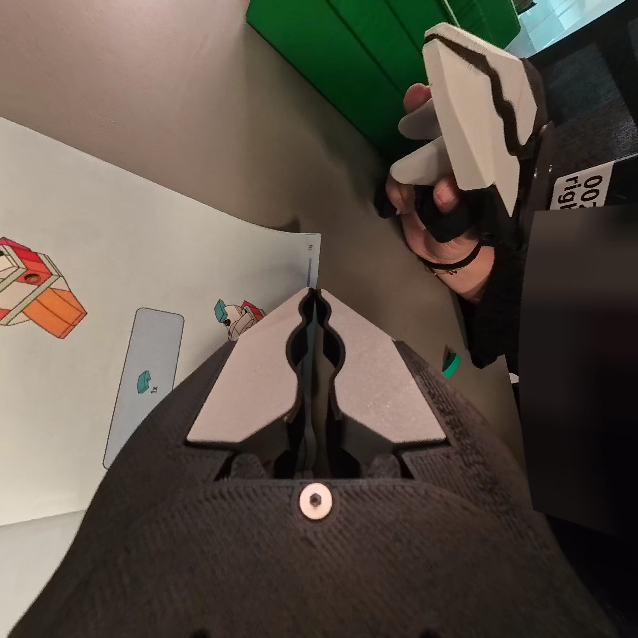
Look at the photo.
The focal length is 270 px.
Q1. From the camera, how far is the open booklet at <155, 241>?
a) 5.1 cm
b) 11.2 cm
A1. b

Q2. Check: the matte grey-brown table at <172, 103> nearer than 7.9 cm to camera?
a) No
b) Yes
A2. a

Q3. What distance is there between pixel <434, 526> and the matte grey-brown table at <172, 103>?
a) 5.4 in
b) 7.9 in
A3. b

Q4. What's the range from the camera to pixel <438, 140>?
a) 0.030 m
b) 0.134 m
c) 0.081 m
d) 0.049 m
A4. b

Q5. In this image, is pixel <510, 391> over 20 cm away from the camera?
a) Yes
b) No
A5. a

